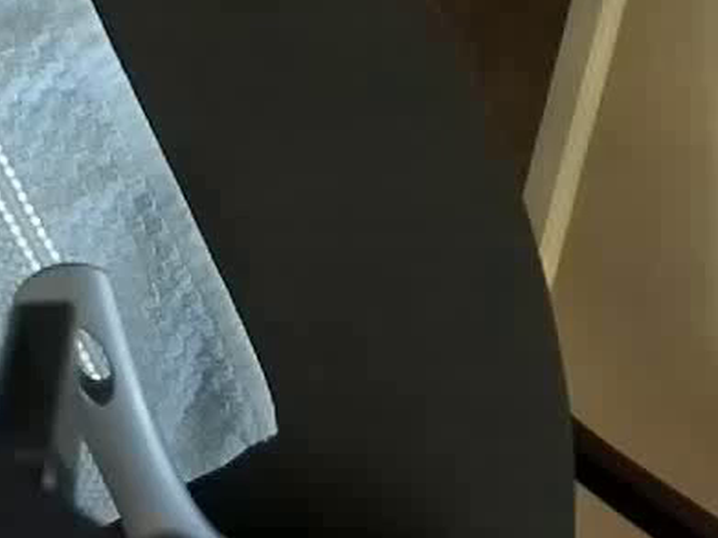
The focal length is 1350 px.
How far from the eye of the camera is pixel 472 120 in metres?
0.548

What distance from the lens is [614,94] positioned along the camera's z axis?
1.611 m

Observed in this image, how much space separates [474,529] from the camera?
61.6 centimetres

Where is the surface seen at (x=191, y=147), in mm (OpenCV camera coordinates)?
(-66, -47, 520)

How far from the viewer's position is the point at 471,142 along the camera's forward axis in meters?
0.552

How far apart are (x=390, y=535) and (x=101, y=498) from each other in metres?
0.133

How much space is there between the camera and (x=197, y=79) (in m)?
0.511

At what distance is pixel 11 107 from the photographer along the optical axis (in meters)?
0.494

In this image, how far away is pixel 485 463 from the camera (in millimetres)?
606

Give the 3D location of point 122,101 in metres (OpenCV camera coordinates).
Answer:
(-0.091, -0.064, 0.505)

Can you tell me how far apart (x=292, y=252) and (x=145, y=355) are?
0.238 feet

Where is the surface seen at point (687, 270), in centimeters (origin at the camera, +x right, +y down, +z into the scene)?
(34.3, 0.1, 147.8)

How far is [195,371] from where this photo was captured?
1.795 ft

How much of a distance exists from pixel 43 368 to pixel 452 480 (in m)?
0.480

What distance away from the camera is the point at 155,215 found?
0.524 m
